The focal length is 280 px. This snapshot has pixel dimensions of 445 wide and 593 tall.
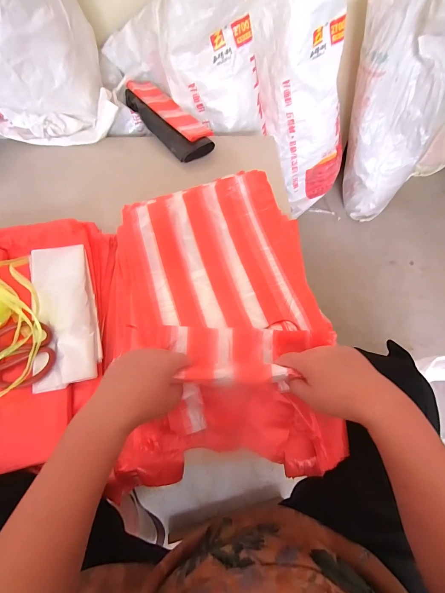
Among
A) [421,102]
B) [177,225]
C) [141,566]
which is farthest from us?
[421,102]

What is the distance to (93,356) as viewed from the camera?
474 millimetres

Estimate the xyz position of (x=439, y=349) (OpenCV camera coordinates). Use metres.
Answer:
(0.766, 0.186, 0.982)

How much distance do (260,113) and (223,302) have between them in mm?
644

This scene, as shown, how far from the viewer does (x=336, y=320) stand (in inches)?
37.72

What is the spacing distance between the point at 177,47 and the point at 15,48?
0.34 meters

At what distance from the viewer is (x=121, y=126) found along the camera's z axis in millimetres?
773

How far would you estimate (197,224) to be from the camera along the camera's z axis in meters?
0.57

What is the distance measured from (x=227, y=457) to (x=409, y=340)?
71.7 centimetres

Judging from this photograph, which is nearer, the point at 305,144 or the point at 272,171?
the point at 272,171

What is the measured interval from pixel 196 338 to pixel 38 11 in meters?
0.72

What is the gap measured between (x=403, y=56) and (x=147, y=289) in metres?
0.96

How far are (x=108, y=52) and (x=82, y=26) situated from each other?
15.3 cm

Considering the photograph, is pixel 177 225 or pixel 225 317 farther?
pixel 177 225

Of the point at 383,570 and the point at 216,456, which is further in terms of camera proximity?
the point at 216,456

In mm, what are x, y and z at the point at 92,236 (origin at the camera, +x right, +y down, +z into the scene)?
(-271, -125, 580)

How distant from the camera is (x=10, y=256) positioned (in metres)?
0.55

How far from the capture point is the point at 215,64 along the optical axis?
0.70 metres

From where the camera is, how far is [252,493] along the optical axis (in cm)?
78.5

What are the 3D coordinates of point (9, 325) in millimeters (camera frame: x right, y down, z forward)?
(-372, 50, 485)

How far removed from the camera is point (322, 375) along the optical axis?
351 millimetres

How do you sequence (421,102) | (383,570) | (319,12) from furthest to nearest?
(421,102), (319,12), (383,570)

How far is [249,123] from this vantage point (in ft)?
2.66
